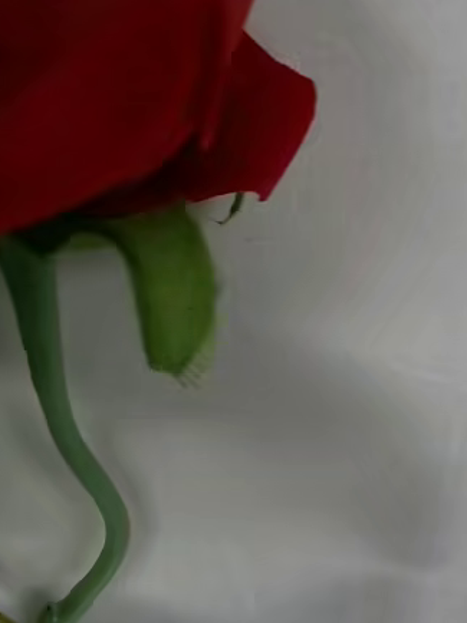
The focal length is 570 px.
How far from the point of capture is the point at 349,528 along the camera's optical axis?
11.1cm

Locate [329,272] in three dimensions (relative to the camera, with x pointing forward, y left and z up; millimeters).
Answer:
(102, -17, 7)

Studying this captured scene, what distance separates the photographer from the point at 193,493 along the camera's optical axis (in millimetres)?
107

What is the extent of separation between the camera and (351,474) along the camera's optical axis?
0.109 metres

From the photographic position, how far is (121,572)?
109mm

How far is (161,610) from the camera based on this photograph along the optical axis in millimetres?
111

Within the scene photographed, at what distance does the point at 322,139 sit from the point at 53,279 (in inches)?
2.06

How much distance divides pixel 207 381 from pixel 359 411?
0.030m

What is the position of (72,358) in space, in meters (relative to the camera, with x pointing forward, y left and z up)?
(0.102, 0.029, -0.009)

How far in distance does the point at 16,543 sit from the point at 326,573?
0.063 metres

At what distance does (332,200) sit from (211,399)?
42 mm

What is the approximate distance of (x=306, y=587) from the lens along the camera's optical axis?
0.112 metres

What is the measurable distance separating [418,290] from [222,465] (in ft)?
0.161

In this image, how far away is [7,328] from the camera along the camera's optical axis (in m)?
0.100

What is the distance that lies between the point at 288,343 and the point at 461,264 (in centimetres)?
3.4

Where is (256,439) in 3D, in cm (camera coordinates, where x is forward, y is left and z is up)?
(10.6, -0.4, -2.5)

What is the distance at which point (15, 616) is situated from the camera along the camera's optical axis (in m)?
0.109

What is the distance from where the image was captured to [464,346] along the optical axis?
0.106 meters
